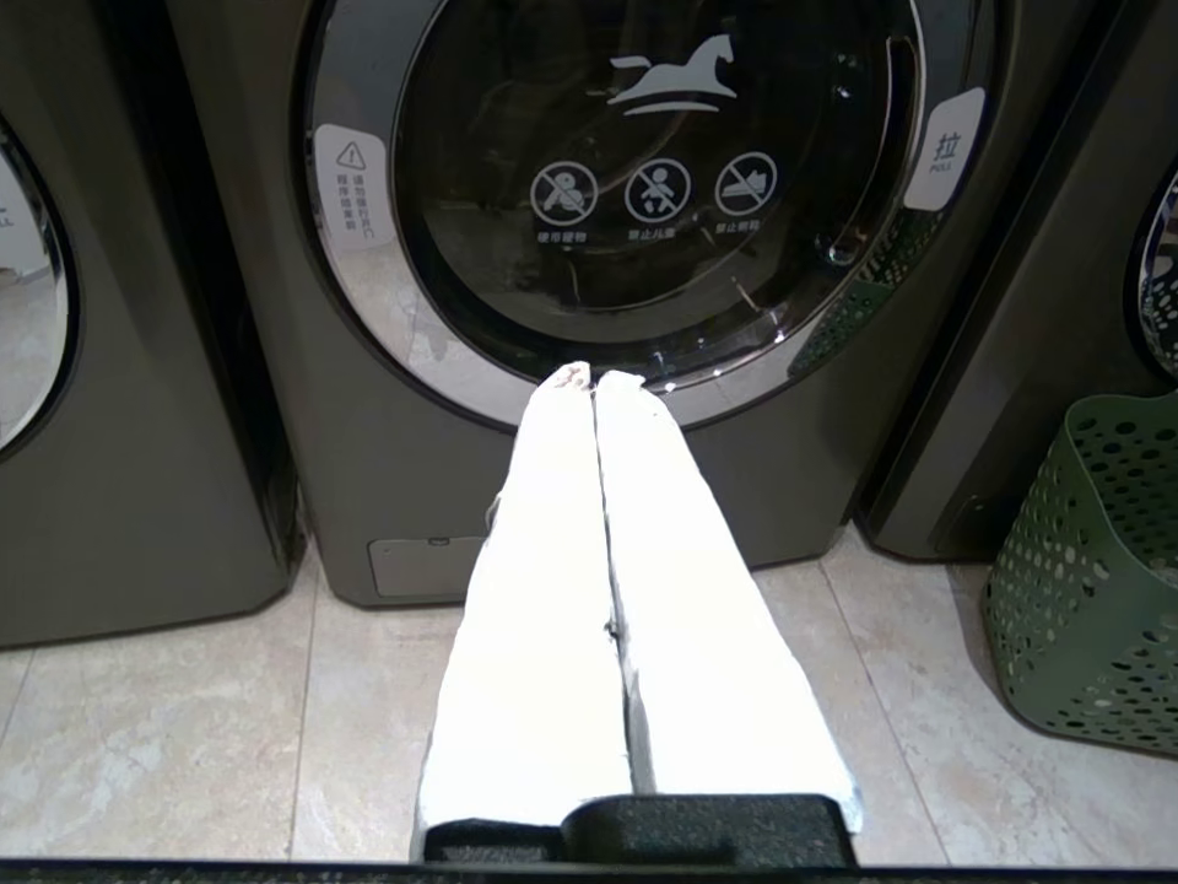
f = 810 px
What is the longest dimension of the white PULL label at (x=351, y=151)? Use m. A rough figure will do. Just the number.
0.09
Need depth of the white PULL label at (x=351, y=151) from the camera. Use m. A rough figure will do. Just the number.
0.58
how wide would u say the white PULL label at (x=351, y=151) is
Use m. A rough figure will do. Just the number.
0.05
